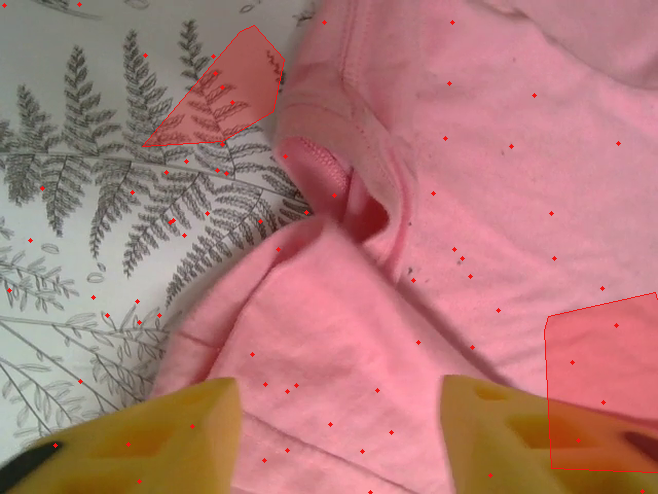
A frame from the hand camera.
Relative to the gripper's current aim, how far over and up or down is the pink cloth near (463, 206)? Move 6.1 cm to the right and 0.6 cm up.
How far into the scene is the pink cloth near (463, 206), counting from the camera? It's roughly 19.3 cm from the lens.
